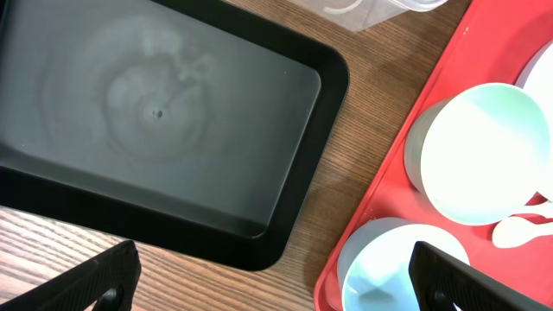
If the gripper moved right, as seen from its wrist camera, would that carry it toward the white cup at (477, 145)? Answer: yes
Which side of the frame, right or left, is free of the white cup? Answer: left
